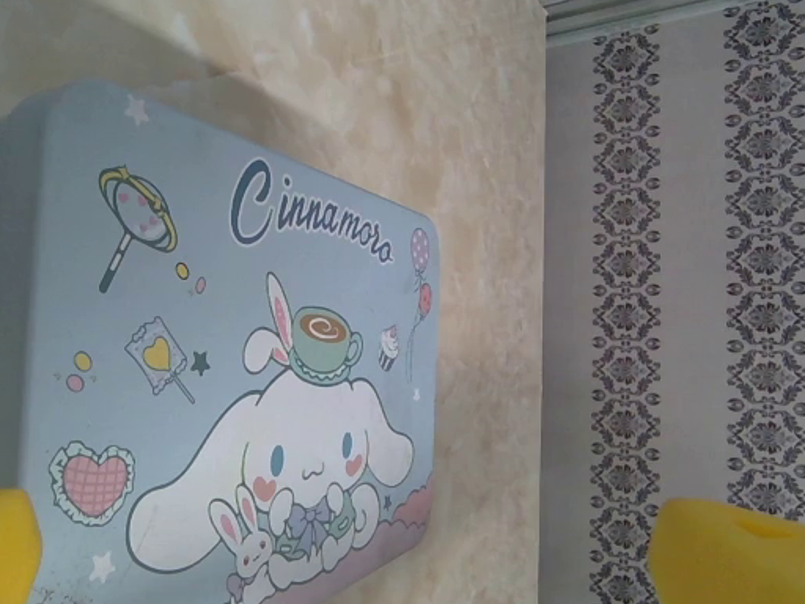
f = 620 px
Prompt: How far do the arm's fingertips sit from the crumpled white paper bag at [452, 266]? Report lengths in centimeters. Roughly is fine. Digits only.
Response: crumpled white paper bag not found

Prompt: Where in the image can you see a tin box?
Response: [162, 310]

